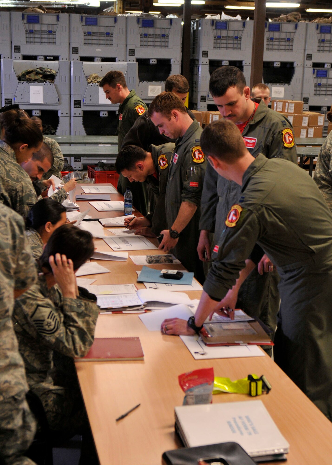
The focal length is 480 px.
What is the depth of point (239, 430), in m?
1.225
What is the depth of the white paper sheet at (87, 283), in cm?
228.1
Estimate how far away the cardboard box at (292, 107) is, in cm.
714.8
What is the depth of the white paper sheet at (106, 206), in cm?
386.9
